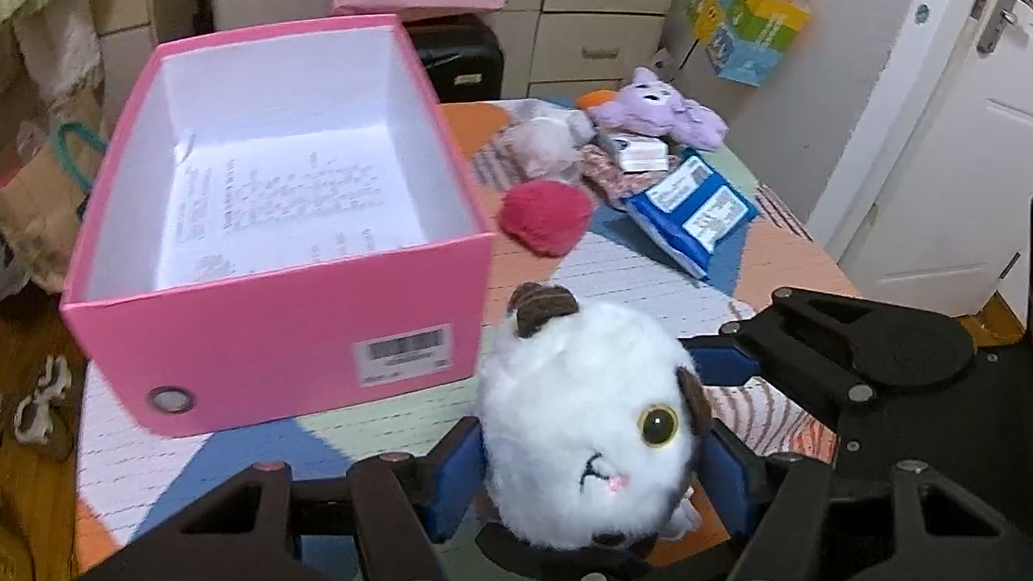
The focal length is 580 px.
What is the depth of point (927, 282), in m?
1.293
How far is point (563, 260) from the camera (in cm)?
41.1
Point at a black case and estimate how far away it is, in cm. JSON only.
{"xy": [457, 48], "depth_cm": 94.1}
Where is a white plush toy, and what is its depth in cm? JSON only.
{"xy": [594, 413], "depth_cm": 13.4}
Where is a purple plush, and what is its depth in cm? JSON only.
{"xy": [649, 107], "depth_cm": 47.3}
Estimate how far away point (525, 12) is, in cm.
115.7
